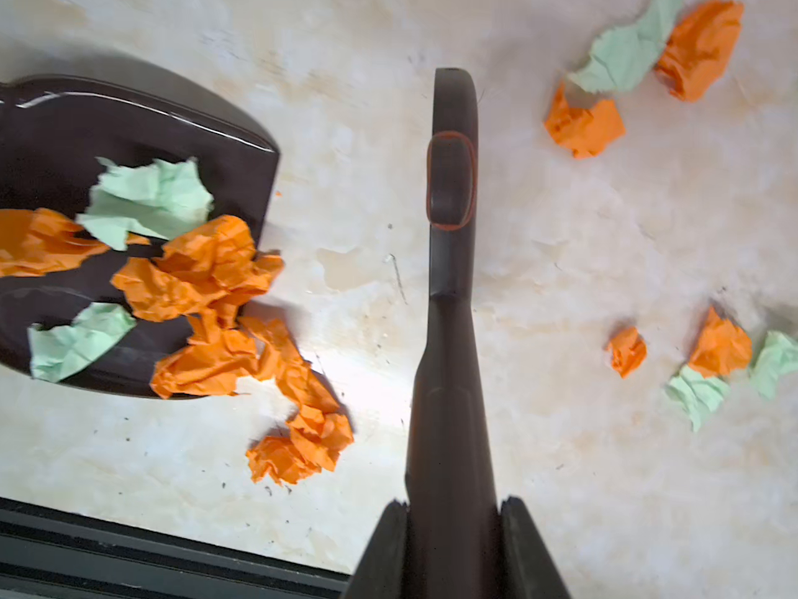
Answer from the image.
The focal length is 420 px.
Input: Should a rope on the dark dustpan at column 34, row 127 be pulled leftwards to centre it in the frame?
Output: no
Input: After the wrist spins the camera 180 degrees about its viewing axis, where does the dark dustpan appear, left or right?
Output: right
